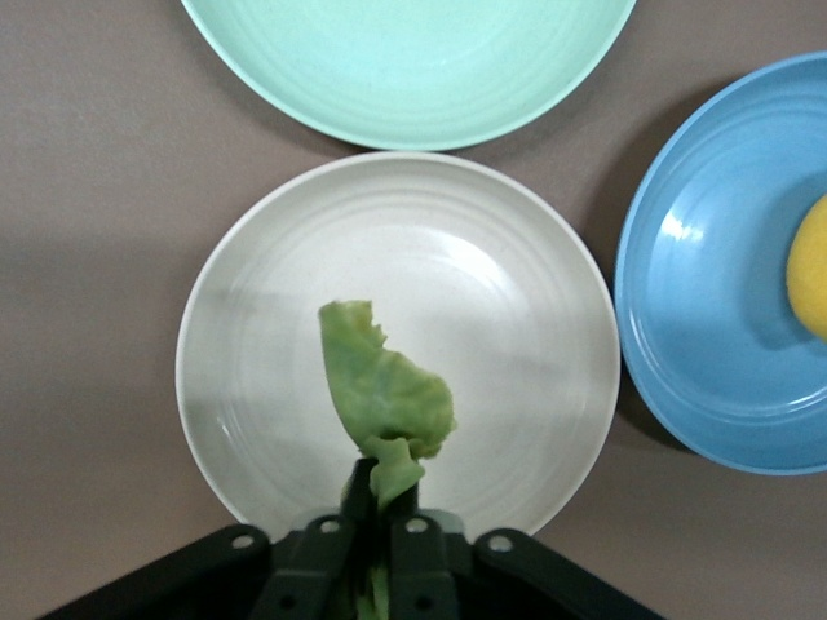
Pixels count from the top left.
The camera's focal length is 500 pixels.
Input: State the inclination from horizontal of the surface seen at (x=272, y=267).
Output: 23°
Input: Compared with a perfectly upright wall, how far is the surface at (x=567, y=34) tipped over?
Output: 60°
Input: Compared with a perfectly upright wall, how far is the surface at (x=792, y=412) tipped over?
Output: 72°
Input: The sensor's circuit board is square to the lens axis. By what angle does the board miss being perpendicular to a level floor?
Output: 80°
